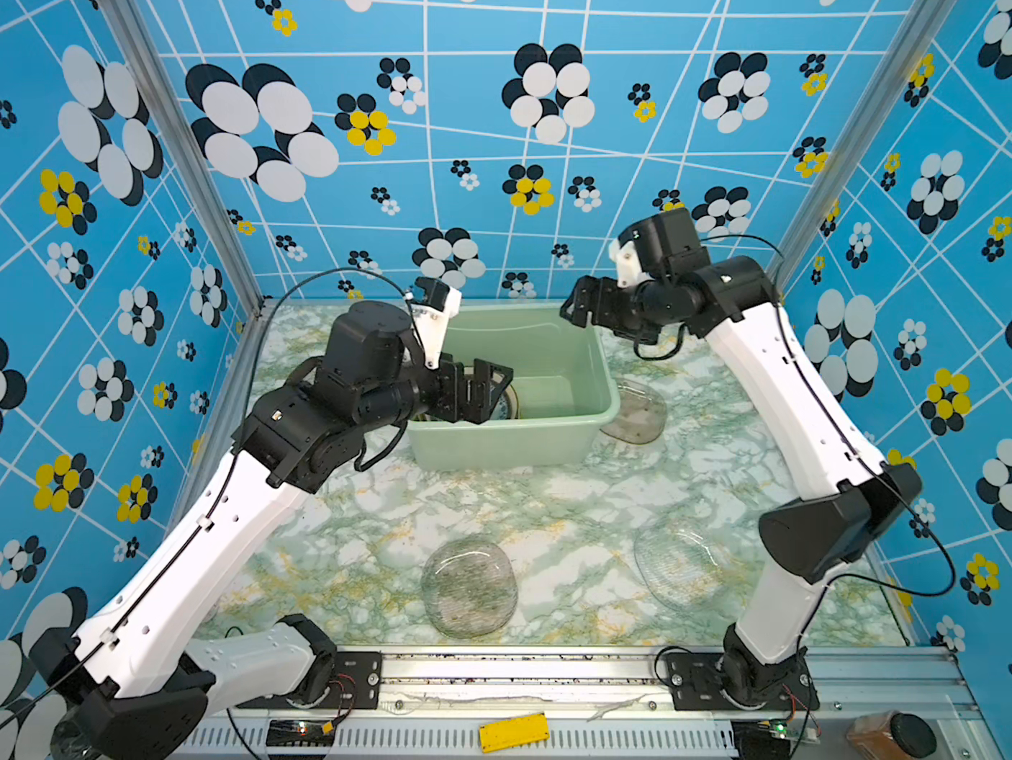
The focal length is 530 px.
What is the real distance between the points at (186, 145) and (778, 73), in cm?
102.1
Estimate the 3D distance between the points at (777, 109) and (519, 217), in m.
0.491
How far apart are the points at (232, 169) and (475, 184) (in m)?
0.463
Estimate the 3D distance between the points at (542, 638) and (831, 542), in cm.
47.8
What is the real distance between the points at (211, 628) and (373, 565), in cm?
25.1
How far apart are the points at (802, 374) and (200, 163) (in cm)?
101.5
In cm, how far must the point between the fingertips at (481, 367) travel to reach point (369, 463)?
18.3
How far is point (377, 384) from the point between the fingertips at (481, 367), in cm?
19.5
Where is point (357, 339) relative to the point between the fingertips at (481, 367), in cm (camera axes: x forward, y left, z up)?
-21.0, 10.5, 3.0
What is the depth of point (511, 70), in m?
0.880
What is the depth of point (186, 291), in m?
1.007
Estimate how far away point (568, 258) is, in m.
1.182
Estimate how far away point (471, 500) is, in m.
0.932
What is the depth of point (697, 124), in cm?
94.7
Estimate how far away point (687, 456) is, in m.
0.977
